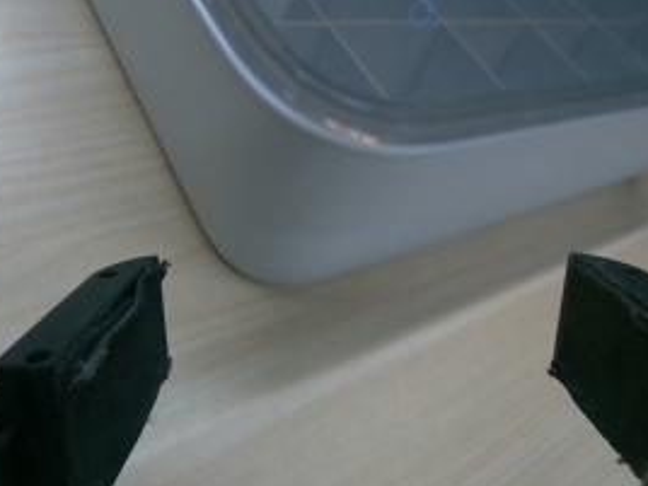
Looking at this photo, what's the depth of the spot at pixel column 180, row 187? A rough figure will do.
approx. 20 cm
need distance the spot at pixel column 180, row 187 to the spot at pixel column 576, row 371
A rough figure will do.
approx. 15 cm
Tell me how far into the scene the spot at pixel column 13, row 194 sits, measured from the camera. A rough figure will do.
approx. 17 cm
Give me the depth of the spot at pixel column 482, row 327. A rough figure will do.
approx. 21 cm
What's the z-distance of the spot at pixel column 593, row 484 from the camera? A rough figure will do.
approx. 19 cm
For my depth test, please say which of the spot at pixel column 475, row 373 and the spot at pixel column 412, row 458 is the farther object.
the spot at pixel column 475, row 373
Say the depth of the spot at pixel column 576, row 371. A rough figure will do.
approx. 9 cm
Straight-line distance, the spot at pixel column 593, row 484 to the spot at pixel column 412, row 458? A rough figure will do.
approx. 7 cm
